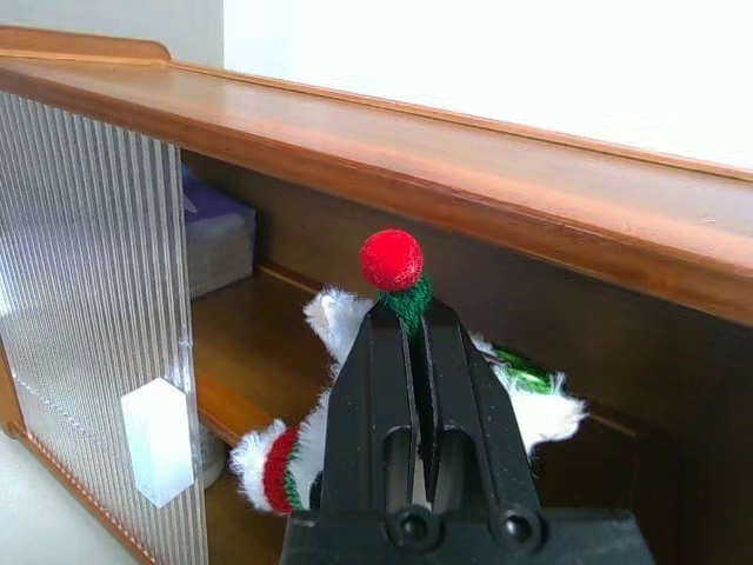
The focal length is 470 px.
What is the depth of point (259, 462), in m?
0.124
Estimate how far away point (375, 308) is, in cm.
10.1
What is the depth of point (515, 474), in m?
0.065
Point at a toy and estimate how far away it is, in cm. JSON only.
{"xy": [278, 459], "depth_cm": 12.2}
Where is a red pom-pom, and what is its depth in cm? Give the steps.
Position in the image: (391, 253)
Endpoints: (360, 260), (421, 260)
Size in the image = 421 - 360 = 61 px
True size ~ 1.4 cm
Depth = focal length * true size / size in the image = 470 * 1.4 / 61 = 10.8 cm
